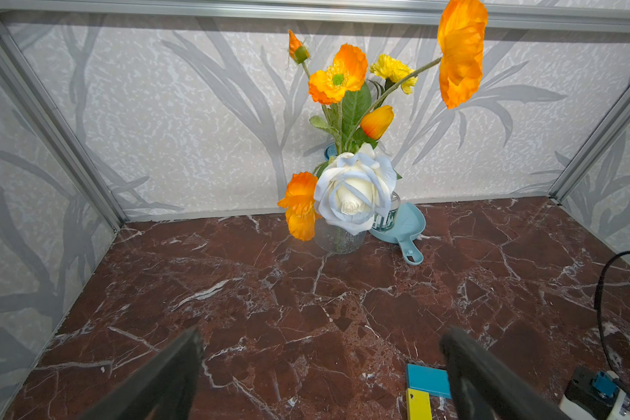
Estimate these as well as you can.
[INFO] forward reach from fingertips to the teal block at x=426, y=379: 13.9 cm.
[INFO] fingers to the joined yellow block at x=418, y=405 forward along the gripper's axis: 11.1 cm.
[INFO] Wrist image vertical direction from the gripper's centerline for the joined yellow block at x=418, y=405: Down.
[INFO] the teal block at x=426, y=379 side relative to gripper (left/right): Right.
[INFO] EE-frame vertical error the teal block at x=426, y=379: 27.8 cm down.
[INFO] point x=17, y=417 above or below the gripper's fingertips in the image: Below.
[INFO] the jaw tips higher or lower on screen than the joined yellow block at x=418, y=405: Higher.
